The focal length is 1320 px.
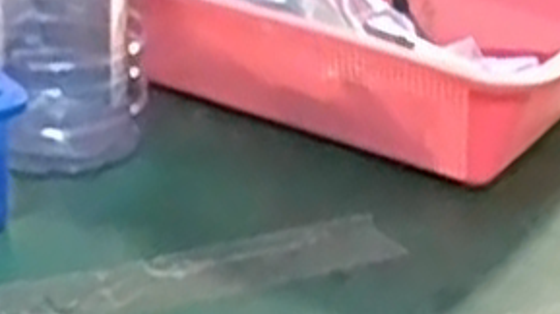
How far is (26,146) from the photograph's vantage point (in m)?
0.714

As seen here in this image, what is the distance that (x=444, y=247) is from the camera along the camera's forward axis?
2.194 feet

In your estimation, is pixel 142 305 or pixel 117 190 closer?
pixel 142 305

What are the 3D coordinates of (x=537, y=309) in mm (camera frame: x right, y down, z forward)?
(121, 71, 613)

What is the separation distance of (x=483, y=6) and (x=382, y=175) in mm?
207

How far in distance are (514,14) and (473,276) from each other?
0.281 m

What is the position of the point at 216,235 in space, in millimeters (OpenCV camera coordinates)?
(-32, 40, 667)

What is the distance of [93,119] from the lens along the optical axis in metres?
0.730

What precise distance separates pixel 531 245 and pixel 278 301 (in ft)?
0.475

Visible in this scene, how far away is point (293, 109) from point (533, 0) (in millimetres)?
204

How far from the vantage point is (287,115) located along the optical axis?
75.0 cm

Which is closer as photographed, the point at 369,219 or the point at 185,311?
the point at 185,311

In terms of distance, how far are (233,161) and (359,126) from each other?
2.83 inches

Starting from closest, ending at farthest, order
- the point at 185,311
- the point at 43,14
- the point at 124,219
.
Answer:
1. the point at 185,311
2. the point at 124,219
3. the point at 43,14

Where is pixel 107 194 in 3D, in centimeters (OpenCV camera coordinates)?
(-9.0, 2.0, 69.4)

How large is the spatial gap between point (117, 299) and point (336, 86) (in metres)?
0.186

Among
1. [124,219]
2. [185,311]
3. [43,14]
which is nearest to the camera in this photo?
[185,311]

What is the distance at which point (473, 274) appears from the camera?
64.4cm

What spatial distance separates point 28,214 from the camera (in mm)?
670

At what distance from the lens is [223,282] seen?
2.023ft

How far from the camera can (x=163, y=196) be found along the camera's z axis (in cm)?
69.8

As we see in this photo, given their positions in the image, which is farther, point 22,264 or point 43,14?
point 43,14

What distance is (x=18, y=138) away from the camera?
0.720m
